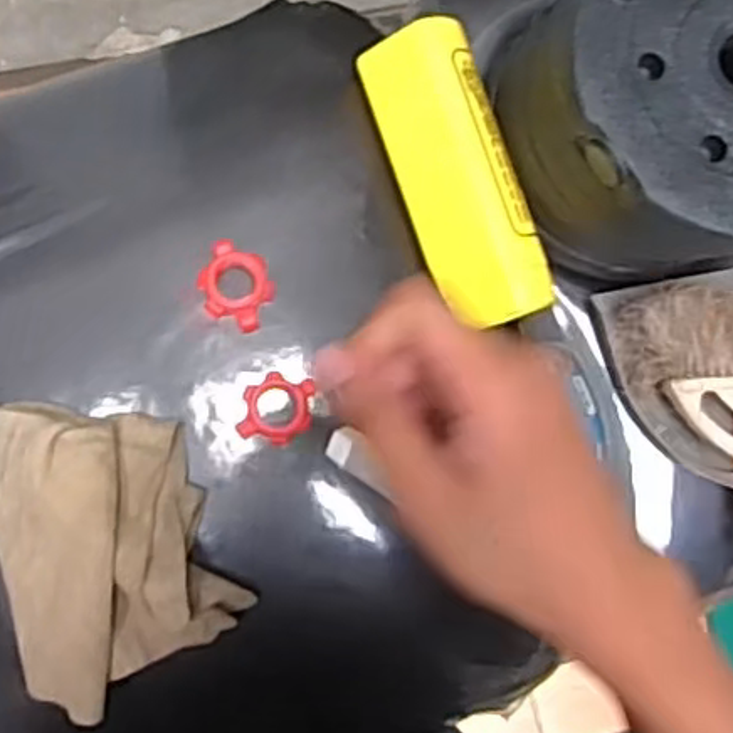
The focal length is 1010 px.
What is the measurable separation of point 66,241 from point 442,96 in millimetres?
277

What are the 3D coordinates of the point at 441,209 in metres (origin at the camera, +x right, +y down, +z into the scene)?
(0.044, -0.092, 0.591)

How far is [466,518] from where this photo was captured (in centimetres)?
29.9

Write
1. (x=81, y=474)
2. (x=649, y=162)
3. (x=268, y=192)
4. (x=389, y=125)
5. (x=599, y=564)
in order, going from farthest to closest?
(x=268, y=192) → (x=389, y=125) → (x=81, y=474) → (x=649, y=162) → (x=599, y=564)

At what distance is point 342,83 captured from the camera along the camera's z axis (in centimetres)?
65.8

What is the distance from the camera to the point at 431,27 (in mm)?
588

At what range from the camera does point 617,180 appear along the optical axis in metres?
0.486

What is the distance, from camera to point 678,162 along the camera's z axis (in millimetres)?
478

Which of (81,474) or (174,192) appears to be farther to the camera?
(174,192)

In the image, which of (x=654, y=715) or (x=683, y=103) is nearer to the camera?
(x=654, y=715)

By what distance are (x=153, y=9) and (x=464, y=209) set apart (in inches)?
30.92

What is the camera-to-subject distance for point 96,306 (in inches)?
27.60

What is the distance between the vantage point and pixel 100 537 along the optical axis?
0.534 m

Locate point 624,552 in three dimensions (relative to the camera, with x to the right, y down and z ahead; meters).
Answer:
(0.078, 0.056, 0.312)

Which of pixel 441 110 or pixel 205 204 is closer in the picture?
pixel 441 110

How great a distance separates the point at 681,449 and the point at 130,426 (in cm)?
33.9

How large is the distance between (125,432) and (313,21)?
0.297 m

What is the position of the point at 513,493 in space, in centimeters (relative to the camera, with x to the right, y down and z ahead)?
(4.3, 3.7, 29.7)

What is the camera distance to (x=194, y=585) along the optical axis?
21.85 inches

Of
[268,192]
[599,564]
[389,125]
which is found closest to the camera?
[599,564]

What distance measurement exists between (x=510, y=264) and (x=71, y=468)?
26.5 cm

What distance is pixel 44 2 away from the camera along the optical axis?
118.9 centimetres

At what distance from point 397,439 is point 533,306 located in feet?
0.941
